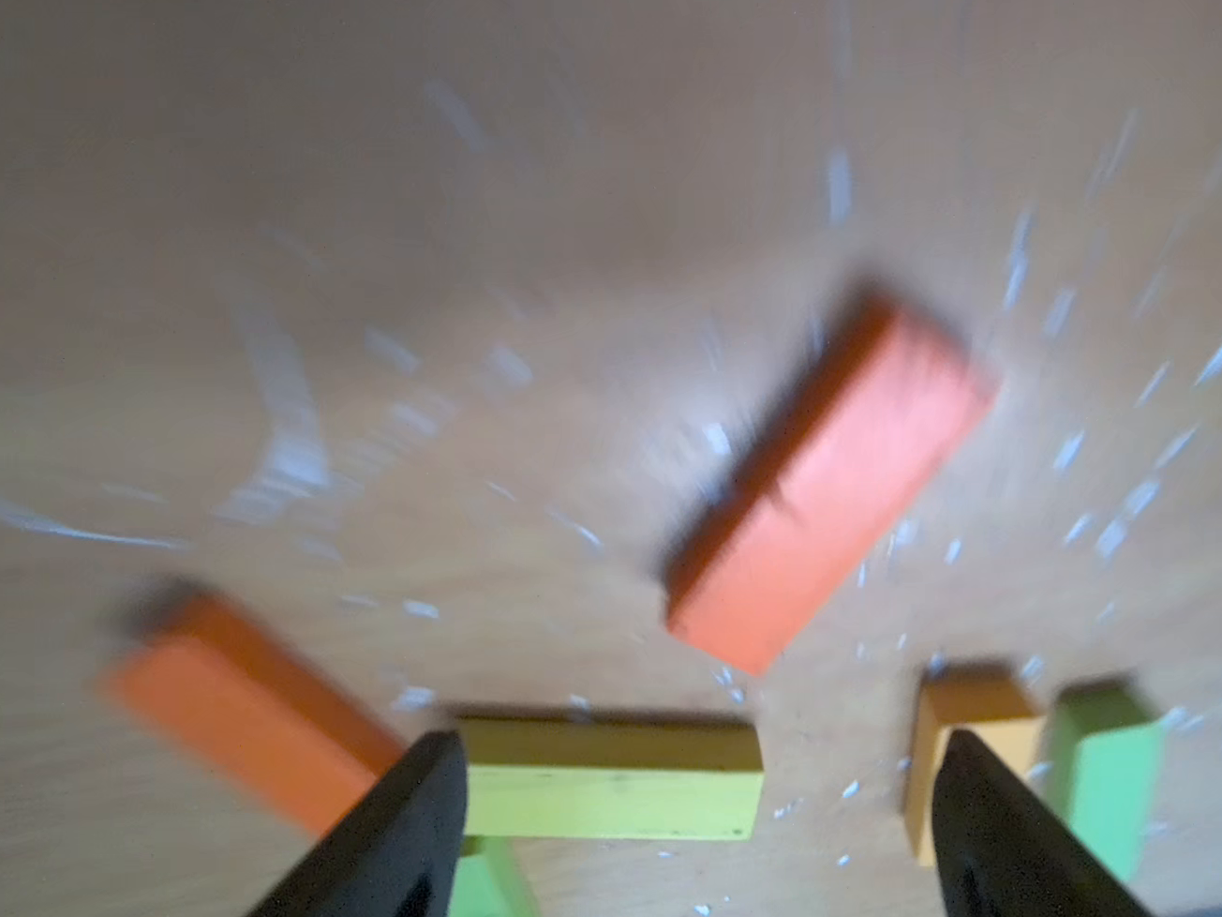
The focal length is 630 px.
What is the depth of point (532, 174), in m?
0.12
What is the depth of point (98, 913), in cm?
20.3
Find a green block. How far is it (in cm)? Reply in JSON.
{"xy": [1105, 722], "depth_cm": 18.3}
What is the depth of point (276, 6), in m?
0.10
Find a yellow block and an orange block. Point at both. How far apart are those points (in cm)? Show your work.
Yellow block: at (561, 777), depth ≈ 17.4 cm
Orange block: at (892, 402), depth ≈ 12.9 cm
Offset in the image plane ≈ 12.3 cm
Depth offset = 17.4 − 12.9 = 4.5 cm
Straight-line distance = √(offset in the image plane² + depth offset²) = √(12.3² + 4.5²) = 13.1 cm
